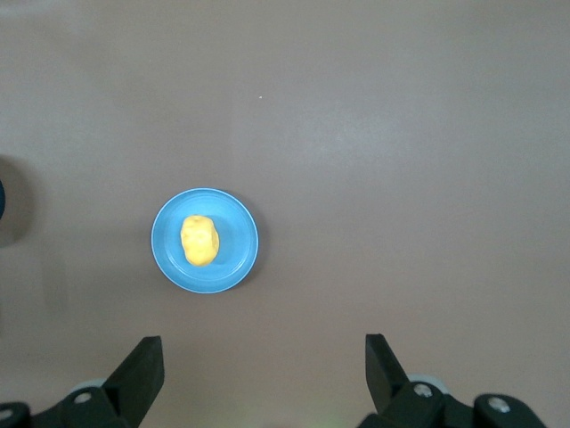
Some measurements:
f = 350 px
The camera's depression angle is 84 degrees.
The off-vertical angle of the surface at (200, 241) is 83 degrees.
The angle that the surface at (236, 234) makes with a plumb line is 84 degrees.
